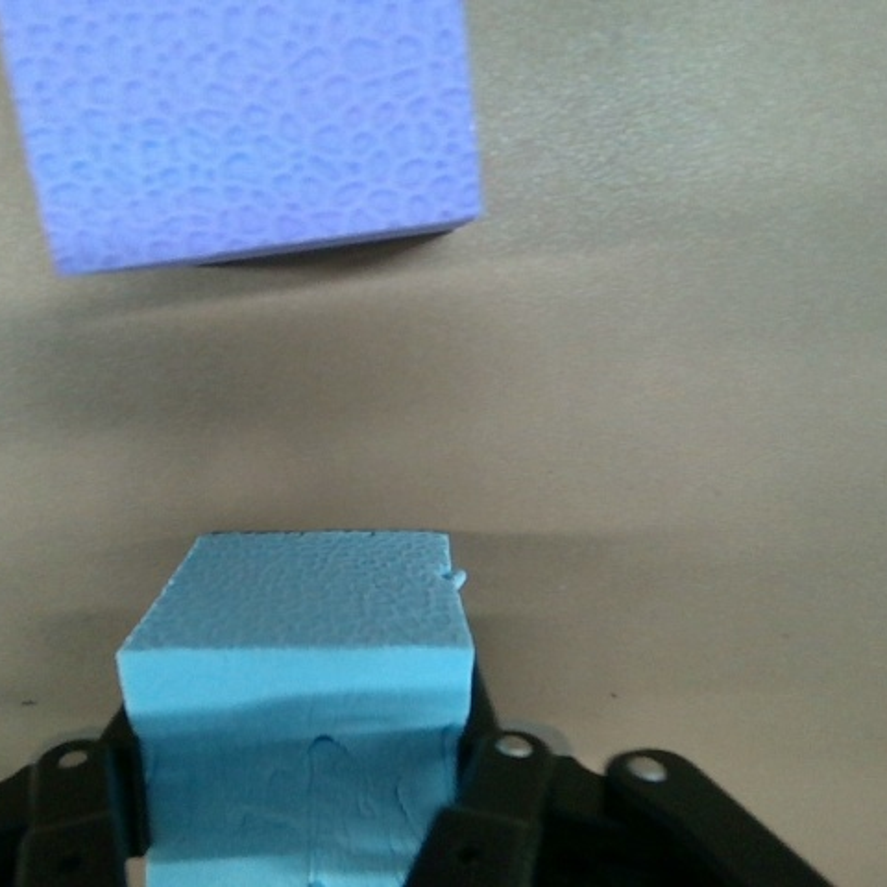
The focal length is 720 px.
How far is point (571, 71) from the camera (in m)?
0.137
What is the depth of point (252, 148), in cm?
8.9
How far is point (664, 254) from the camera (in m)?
0.144
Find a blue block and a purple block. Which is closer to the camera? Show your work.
Blue block: pixel (296, 647), depth ≈ 11.7 cm
Purple block: pixel (250, 130), depth ≈ 8.8 cm
Depths: 8.8 < 11.7
Answer: purple block
